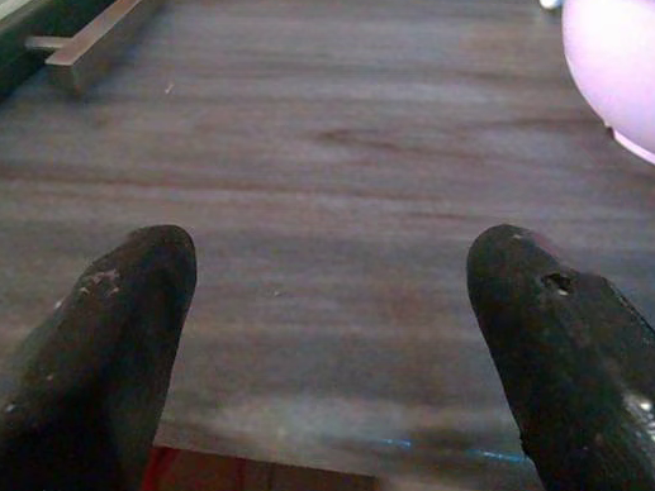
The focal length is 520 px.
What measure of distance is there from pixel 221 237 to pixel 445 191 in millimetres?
79

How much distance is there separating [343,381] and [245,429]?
0.083ft

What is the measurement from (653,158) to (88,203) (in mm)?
207

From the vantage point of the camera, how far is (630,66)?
172 millimetres

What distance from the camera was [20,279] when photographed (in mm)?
136

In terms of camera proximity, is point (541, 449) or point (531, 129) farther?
point (531, 129)

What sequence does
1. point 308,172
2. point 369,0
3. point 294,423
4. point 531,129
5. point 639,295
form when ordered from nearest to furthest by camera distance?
point 294,423 → point 639,295 → point 308,172 → point 531,129 → point 369,0

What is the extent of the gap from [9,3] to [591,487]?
0.272 meters

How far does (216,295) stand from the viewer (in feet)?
0.452

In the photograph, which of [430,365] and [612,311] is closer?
[612,311]

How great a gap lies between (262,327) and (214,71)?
14.3 centimetres

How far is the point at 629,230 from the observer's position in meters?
0.175

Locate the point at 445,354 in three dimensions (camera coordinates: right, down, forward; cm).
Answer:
(3.0, 2.7, 13.3)

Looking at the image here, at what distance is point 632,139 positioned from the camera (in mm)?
198

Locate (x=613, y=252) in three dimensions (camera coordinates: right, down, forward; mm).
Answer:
(89, 2, 167)

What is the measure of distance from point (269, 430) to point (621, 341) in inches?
2.99

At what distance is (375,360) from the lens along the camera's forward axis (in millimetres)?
130

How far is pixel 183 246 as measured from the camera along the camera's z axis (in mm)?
97

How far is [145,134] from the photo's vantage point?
18.8 cm

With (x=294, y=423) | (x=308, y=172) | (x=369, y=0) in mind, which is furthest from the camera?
(x=369, y=0)

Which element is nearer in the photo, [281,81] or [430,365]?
[430,365]

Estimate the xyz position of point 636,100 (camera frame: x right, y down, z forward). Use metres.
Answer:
(0.104, -0.049, 0.178)

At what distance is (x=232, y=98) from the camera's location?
214 mm
